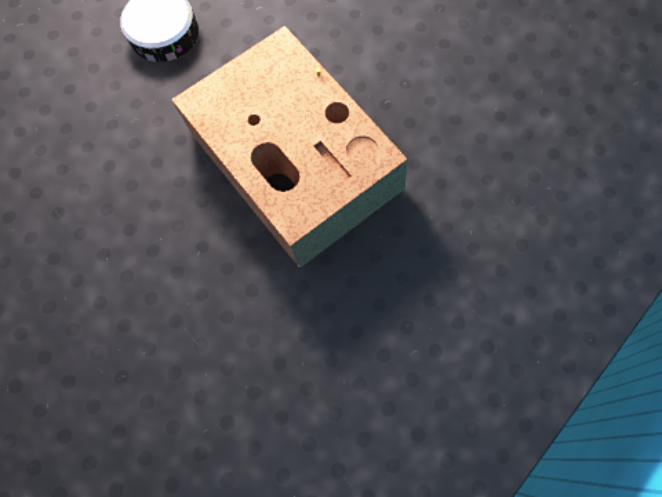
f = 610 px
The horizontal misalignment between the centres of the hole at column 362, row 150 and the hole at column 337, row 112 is 5 cm.
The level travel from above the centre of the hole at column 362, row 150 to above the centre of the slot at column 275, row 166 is 9 cm.
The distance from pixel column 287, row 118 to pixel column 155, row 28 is 22 cm.
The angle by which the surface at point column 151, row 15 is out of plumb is 90 degrees.
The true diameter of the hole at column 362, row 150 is 3 cm.
